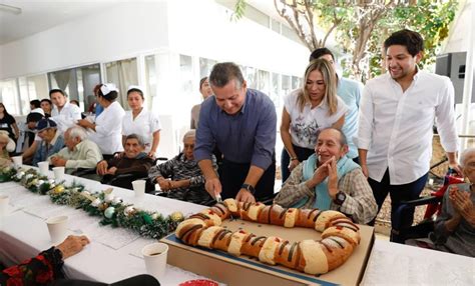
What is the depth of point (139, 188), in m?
1.65
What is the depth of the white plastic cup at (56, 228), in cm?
115.1
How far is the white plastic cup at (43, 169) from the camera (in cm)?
219.4
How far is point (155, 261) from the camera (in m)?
0.89
